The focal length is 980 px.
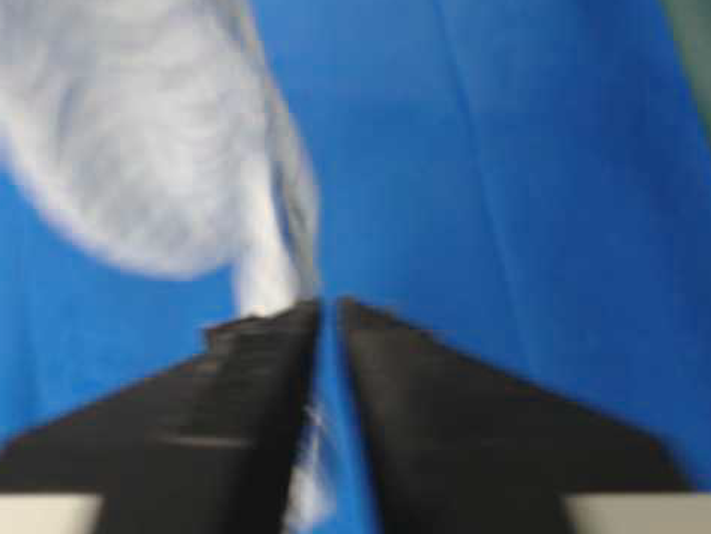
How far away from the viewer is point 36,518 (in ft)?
0.251

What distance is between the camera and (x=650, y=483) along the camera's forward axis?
0.081 m

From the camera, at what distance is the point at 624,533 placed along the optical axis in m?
0.078

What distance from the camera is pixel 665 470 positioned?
8.2 cm
